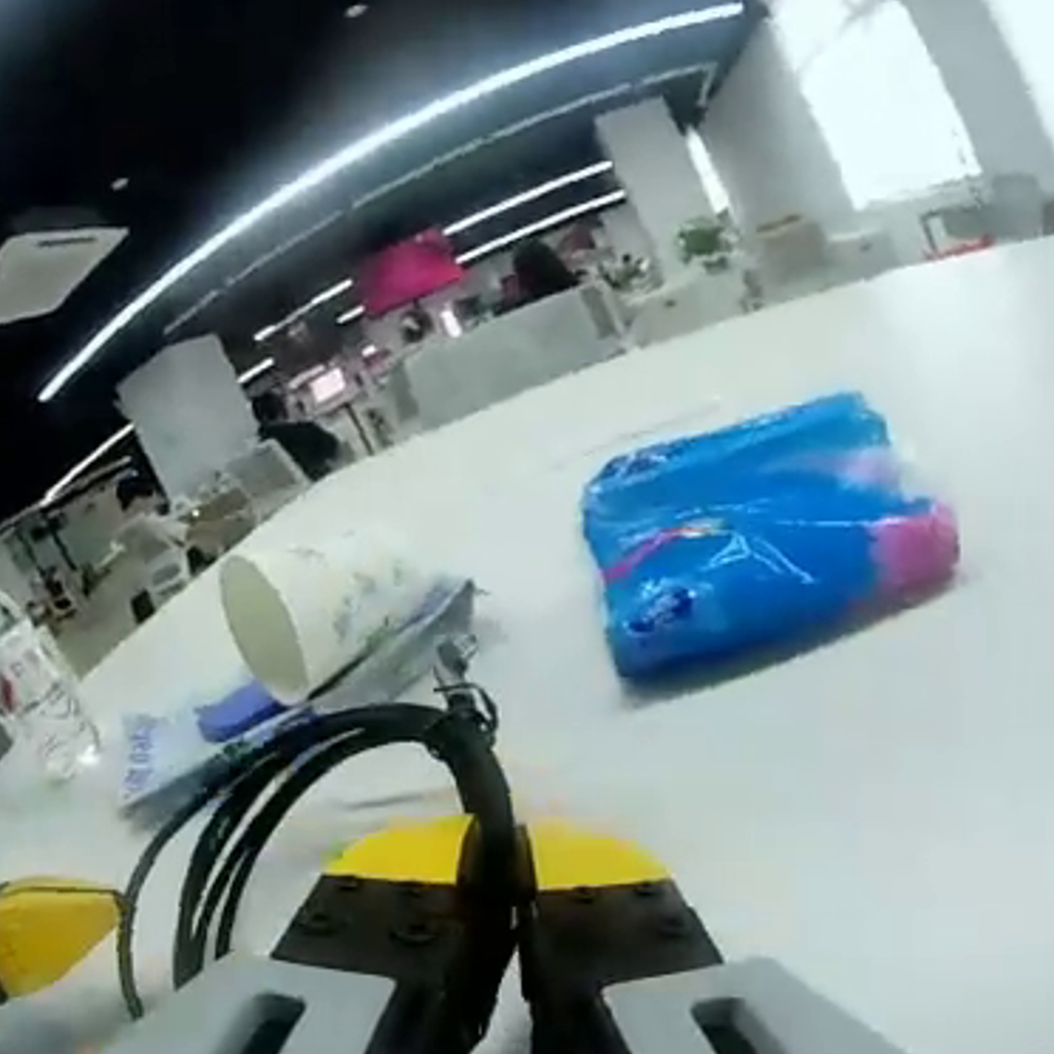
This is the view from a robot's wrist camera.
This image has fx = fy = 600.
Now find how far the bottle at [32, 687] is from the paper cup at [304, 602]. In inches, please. 10.5
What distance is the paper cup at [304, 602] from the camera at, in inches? 9.1
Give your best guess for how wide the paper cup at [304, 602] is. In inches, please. 2.2
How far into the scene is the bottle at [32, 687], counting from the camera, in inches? 12.6
